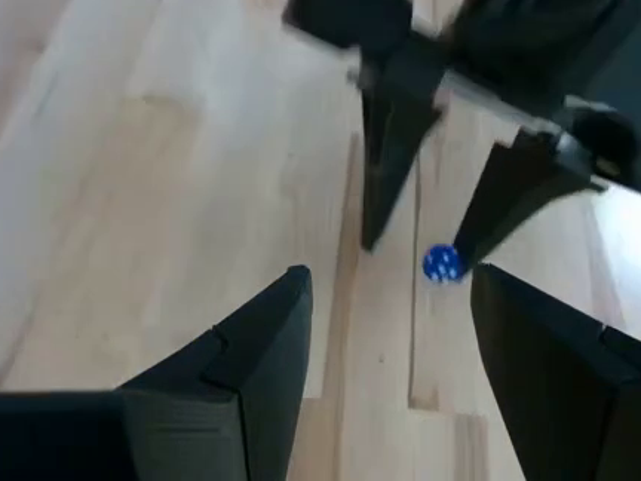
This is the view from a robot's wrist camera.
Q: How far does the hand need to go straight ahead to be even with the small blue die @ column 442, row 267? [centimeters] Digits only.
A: 11.1
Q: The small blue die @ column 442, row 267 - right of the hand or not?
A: Yes
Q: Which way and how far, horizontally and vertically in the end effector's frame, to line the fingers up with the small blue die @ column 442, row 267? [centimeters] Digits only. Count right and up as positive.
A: (3.0, -5.1)
